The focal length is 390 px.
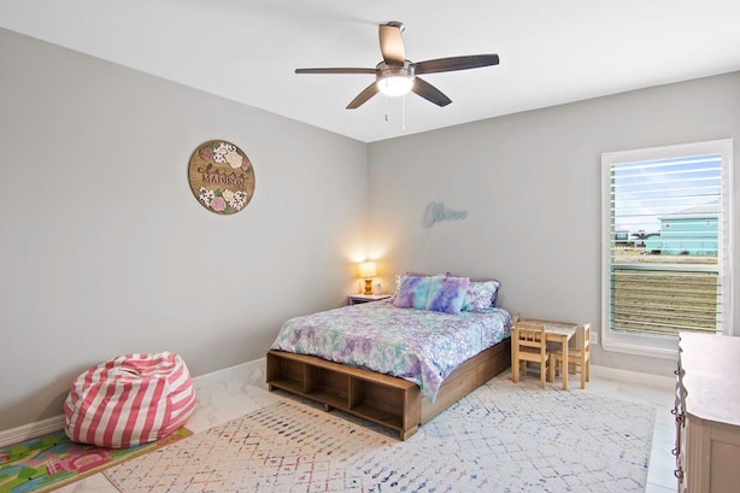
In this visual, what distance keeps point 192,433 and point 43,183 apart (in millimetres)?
2014

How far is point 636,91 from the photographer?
354cm

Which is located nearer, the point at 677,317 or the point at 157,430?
the point at 157,430

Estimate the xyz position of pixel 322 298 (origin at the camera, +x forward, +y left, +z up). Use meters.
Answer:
(4.85, 0.59, -0.64)

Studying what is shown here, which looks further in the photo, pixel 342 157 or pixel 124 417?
pixel 342 157

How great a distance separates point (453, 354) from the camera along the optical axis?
3023 mm

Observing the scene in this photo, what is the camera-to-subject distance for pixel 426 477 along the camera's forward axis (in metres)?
2.18

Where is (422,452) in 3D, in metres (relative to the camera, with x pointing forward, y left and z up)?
(2.43, -0.32, -1.28)

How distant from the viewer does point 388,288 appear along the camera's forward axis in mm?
5286

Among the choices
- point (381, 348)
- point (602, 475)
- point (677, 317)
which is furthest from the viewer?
point (677, 317)

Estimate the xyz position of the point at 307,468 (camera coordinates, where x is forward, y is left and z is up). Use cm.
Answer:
(228, 36, -129)

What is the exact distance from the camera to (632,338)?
11.8ft

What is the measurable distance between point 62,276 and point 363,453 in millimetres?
2438

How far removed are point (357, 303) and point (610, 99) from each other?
3.50m

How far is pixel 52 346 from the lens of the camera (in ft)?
8.95

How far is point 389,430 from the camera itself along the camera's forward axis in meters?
2.73

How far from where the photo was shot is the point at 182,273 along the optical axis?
3.48 m

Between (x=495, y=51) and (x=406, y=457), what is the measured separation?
2818 millimetres

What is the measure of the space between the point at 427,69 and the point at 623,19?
126cm

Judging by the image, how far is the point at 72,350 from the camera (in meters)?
2.82

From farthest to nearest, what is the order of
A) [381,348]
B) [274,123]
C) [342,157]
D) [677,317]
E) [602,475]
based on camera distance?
[342,157] > [274,123] > [677,317] > [381,348] > [602,475]

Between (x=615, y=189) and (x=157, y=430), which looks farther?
(x=615, y=189)

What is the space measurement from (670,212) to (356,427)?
3.16 meters
